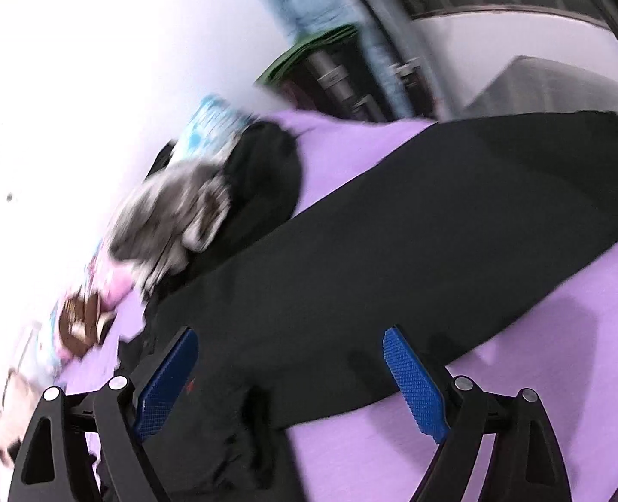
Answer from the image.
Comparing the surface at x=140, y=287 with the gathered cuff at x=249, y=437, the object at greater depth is the surface at x=140, y=287.
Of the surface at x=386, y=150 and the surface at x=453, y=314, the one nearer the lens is the surface at x=453, y=314.
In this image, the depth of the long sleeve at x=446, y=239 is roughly 18.4 cm.
